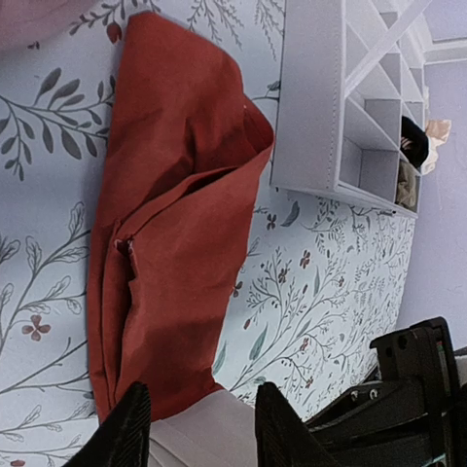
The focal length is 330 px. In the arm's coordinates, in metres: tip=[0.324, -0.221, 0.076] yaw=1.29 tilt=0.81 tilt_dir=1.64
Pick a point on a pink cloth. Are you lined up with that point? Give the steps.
Pink cloth: pixel (5, 29)
Spot straight below the gripper: (101, 325)
Gap right in the picture ≈ -0.038 m
Gap up in the picture ≈ 0.119 m
Picture right, in the arm's axes = (cos(yaw), sin(yaw)) = (cos(1.29), sin(1.29)) = (0.277, 0.961)
Picture up, in the arm's axes = (-sin(yaw), cos(yaw)) = (-0.961, 0.277)
Move = gap right * picture right + gap up * picture up = -0.038 * (0.277, 0.961) + 0.119 * (-0.961, 0.277) = (-0.125, -0.004) m
Target = tip + move = (0.324, -0.221) + (-0.125, -0.004) = (0.199, -0.225) m
Length of the move = sqrt((-0.125)^2 + (-0.004)^2) = 0.125 m
Lined up (within 0.02 m)? 0.125 >= 0.02, so no
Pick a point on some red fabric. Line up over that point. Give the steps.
Red fabric: pixel (191, 141)
Spot straight below the gripper: (101, 325)
Gap right in the picture ≈ 0.052 m
Gap up in the picture ≈ 0.080 m
Picture right, in the arm's axes = (cos(yaw), sin(yaw)) = (cos(1.29), sin(1.29)) = (0.277, 0.961)
Picture up, in the arm's axes = (-sin(yaw), cos(yaw)) = (-0.961, 0.277)
Move = gap right * picture right + gap up * picture up = 0.052 * (0.277, 0.961) + 0.080 * (-0.961, 0.277) = (-0.062, 0.072) m
Target = tip + move = (0.324, -0.221) + (-0.062, 0.072) = (0.262, -0.149) m
Length of the move = sqrt((-0.062)^2 + 0.072^2) = 0.095 m
Lined up to begin with (within 0.02 m)? 0.095 >= 0.02, so no
